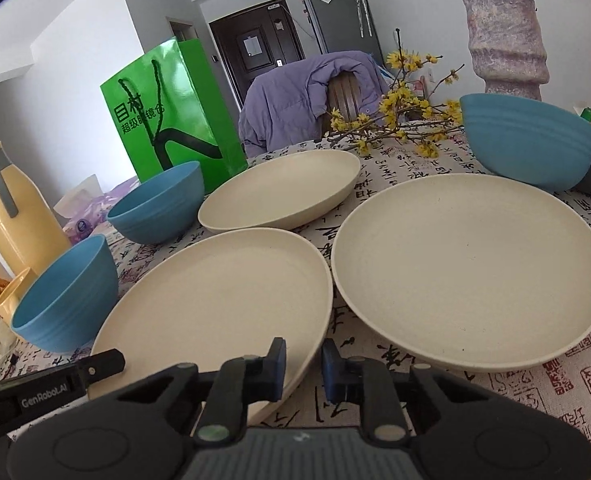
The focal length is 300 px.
Measured in 3D, the distance from the spot at pixel x=358, y=109 to the spot at pixel x=366, y=75 is 12.4 centimeters.
When the spot at pixel x=366, y=75 and the spot at pixel x=219, y=120 are compared by distance to the camera, the closer is the spot at pixel x=219, y=120.
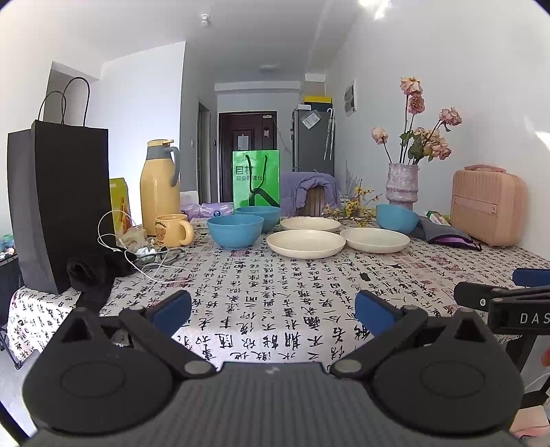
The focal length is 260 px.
Measured in 3D, the distance from the spot at pixel x=436, y=241 to the spot at pixel x=263, y=167 is 62.1 centimeters.
When the spot at pixel x=168, y=174 and the spot at pixel x=215, y=171 are compared by distance to the camera, the closer is the spot at pixel x=168, y=174.
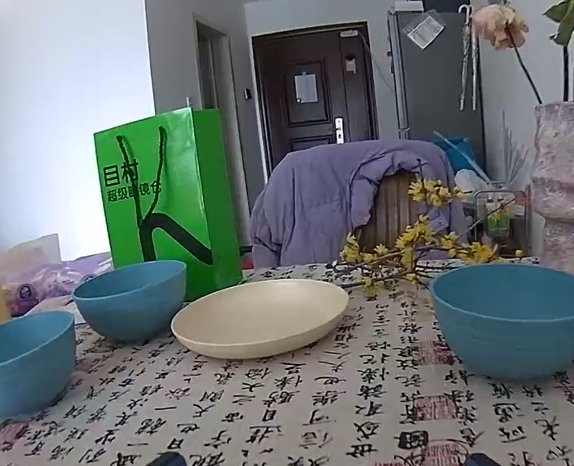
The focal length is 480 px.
Measured in 3D, the distance from the spot at pixel x=75, y=200 to the spot at pixel x=243, y=235 is 166.7 centimeters.
When the spot at pixel x=480, y=406 and the spot at pixel x=60, y=41 are compared by distance to the camera, the closer is the spot at pixel x=480, y=406.
